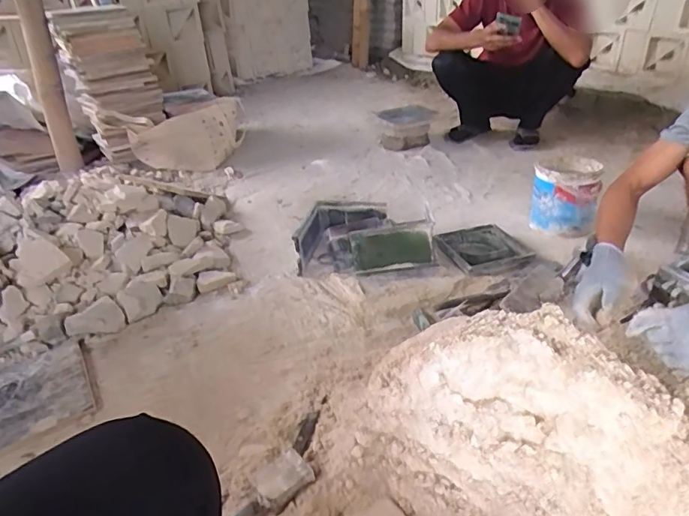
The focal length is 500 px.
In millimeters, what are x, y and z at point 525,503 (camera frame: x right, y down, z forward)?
(246, 333, 675)

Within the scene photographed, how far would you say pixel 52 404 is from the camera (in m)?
0.919

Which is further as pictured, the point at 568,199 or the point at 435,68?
the point at 435,68

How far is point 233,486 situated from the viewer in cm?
76.7

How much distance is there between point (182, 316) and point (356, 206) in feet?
1.793

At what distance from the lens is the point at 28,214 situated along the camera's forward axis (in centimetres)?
130.8

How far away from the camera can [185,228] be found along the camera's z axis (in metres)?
1.409

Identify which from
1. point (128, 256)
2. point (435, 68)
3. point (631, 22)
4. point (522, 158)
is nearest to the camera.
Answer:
point (128, 256)

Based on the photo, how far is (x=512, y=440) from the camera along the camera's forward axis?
2.376ft

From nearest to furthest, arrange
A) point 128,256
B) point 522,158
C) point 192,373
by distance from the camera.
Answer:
point 192,373
point 128,256
point 522,158

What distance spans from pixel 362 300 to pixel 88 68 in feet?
4.210

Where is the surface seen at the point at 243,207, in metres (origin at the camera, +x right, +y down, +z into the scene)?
(-0.331, -0.166, 1.635)

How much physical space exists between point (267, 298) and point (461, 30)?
54.76 inches

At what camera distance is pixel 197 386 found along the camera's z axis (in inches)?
38.39

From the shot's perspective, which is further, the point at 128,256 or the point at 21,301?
the point at 128,256

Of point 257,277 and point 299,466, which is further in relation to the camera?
point 257,277

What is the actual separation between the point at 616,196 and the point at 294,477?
812 millimetres

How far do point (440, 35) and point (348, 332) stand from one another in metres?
1.410

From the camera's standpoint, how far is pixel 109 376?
102.2cm

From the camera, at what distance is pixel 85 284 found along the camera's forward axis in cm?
122.3

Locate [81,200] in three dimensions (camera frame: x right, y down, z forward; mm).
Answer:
(-741, -162, 1403)

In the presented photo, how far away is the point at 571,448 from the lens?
68.1 cm

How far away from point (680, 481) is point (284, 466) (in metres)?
0.519
